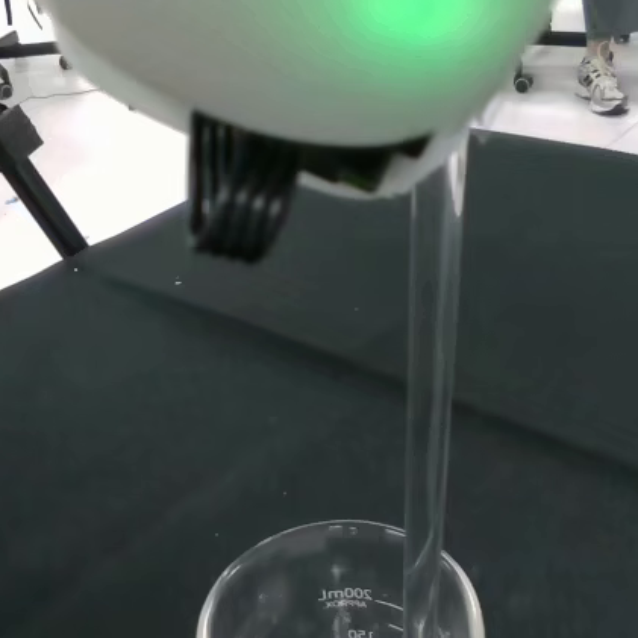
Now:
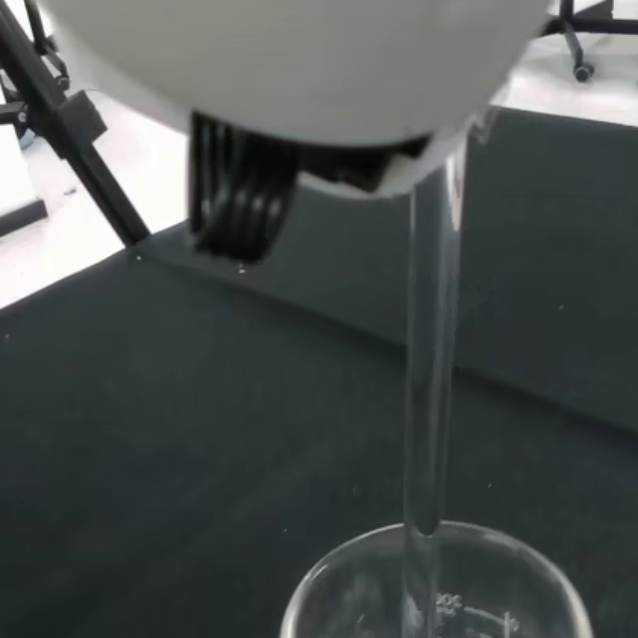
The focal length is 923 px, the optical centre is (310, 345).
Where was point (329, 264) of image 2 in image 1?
[264, 275]
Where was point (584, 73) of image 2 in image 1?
[523, 84]
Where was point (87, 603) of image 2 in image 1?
[20, 611]
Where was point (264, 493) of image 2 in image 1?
[196, 499]
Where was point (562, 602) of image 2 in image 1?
[458, 592]
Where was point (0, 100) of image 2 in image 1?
out of view
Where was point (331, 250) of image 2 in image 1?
[266, 262]
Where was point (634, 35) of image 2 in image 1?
[571, 47]
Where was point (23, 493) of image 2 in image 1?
out of view
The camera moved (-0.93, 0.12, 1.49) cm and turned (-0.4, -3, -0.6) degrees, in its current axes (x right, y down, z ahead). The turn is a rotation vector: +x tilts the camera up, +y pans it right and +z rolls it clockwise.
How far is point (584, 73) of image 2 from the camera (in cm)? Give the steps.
Same point in image 1: (523, 84)
Lens distortion: small
Without the rotation = (523, 84) rotated by (0.4, 3, 0.6) degrees = (578, 76)
Disparity in x = 578 − 584 = -6 px, too small to triangulate
Depth ≈ 298.8 cm
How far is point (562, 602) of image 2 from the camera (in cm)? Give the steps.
Same point in image 1: (458, 592)
Lens distortion: small
Without the rotation = (458, 592) rotated by (0.4, 3, 0.6) degrees = (505, 589)
Disparity in x = 505 − 562 = -57 px
Pixels from centre = 505 − 310 = 195 px
Depth = (focal length × move right − pixels from centre × move ahead) / disparity = (923 × (-0.93) − 195 × 1.49) / (-57) = (-858.39 − 290.55) / (-57) = -1148.94 / (-57) = 20.2 cm
